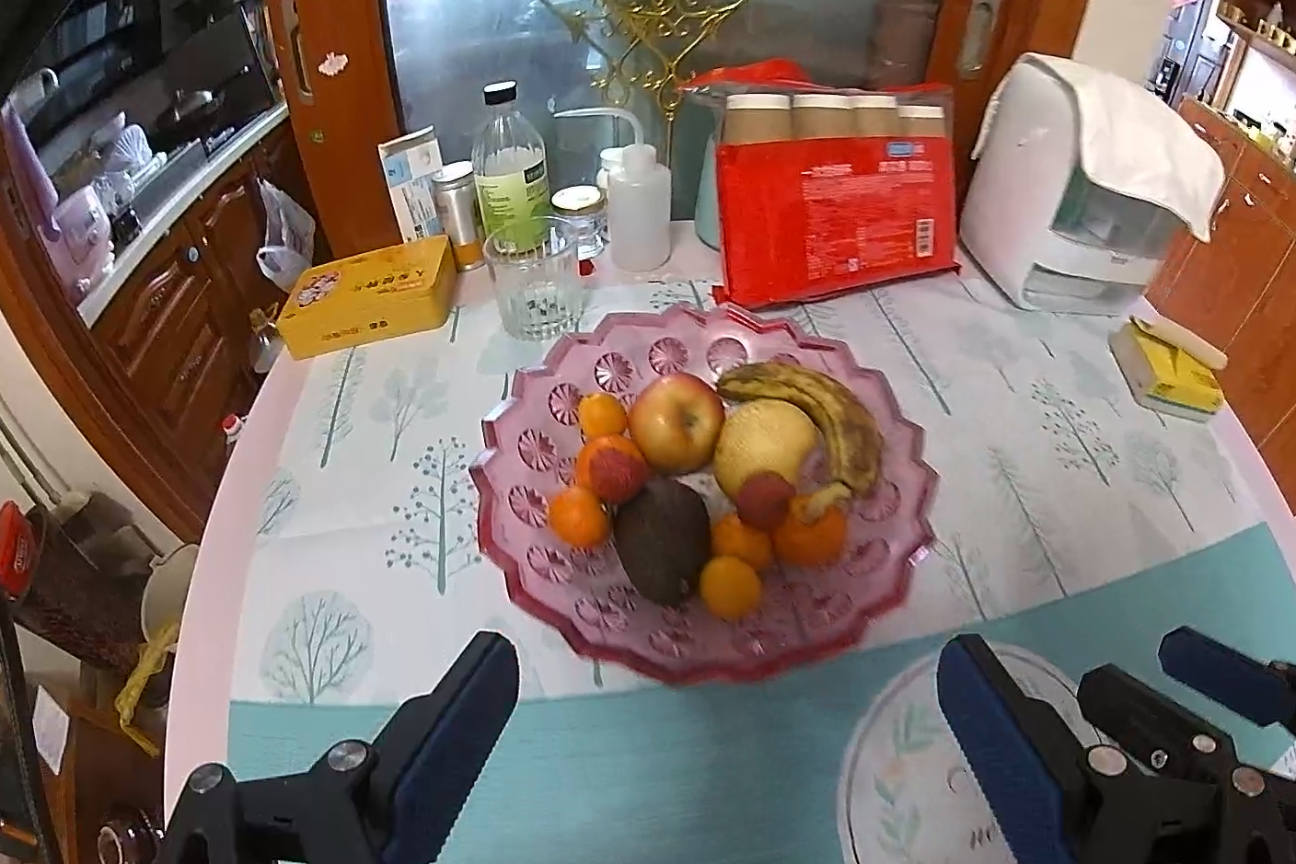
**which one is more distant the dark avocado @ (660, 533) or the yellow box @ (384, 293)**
the yellow box

